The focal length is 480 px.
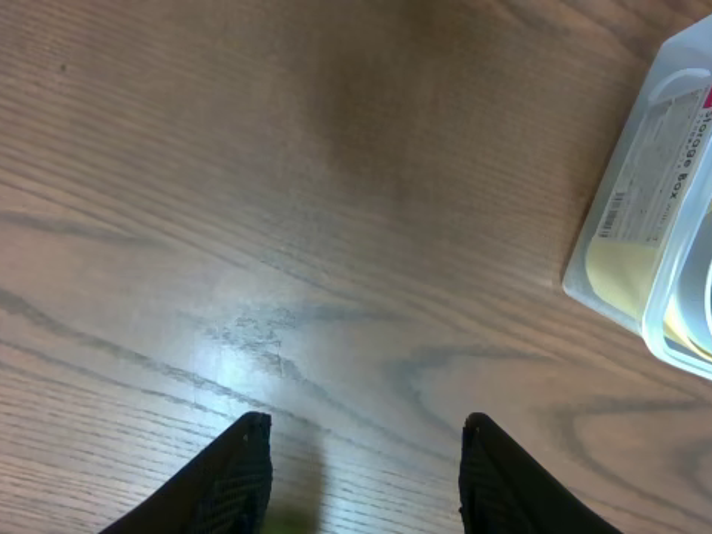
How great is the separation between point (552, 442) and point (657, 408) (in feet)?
0.245

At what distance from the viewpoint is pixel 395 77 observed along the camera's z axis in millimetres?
272

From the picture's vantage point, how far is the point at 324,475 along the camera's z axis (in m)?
0.301

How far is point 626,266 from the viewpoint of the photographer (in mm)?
230

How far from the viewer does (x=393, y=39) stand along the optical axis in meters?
0.269

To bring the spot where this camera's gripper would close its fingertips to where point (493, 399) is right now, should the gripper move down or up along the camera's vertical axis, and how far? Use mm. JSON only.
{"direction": "down", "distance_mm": 49}

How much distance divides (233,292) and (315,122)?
0.354 feet

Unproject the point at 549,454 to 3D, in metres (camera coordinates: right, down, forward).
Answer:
(0.127, 0.123, 0.313)

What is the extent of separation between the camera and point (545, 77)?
10.97 inches

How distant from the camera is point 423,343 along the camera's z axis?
0.295 metres

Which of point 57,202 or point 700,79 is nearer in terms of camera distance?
point 700,79

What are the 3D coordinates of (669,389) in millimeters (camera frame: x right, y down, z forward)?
(207, 81, 314)

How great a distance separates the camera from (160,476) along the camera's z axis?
11.53 inches

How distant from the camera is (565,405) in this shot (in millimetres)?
309

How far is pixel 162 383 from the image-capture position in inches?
11.21

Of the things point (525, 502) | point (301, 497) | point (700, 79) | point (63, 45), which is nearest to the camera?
point (525, 502)

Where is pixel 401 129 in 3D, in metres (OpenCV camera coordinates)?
(0.026, -0.078, 0.276)

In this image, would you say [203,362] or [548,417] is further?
[548,417]

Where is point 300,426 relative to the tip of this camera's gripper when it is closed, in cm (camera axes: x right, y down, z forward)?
(-3.3, 6.3, 20.1)

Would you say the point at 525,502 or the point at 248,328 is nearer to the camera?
the point at 525,502

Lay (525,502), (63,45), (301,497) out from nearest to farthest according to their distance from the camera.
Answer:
1. (525,502)
2. (63,45)
3. (301,497)

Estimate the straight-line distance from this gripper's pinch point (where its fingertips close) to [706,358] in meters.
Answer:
0.189

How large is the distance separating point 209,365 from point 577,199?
0.794 ft

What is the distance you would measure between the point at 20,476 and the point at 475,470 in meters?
0.313

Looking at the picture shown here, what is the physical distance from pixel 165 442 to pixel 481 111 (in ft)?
0.890

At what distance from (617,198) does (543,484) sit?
0.784ft

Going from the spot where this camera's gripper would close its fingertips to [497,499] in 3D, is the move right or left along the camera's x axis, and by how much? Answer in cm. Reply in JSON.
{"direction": "right", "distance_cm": 2.2}
